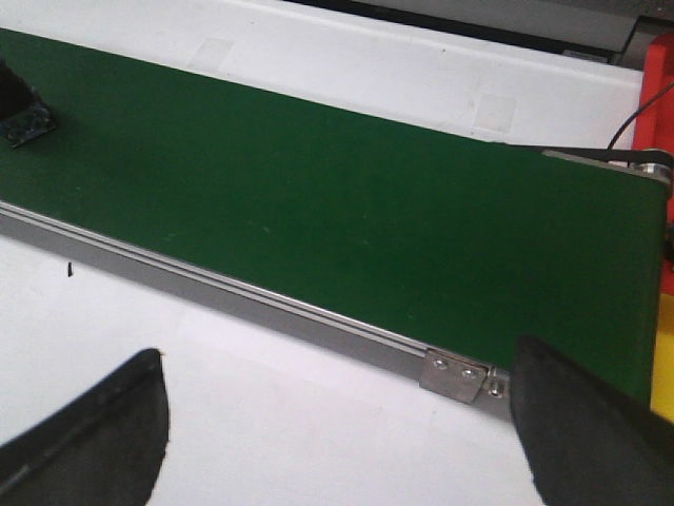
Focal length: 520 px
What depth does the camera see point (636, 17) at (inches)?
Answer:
17 inches
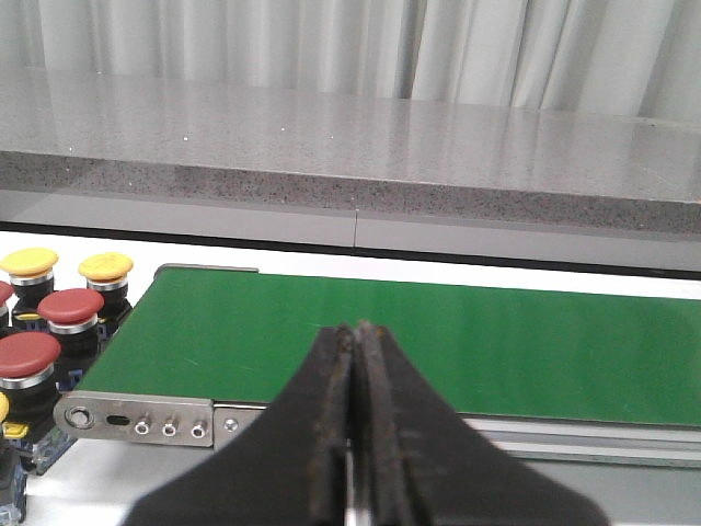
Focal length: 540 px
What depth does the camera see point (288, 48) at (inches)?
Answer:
40 inches
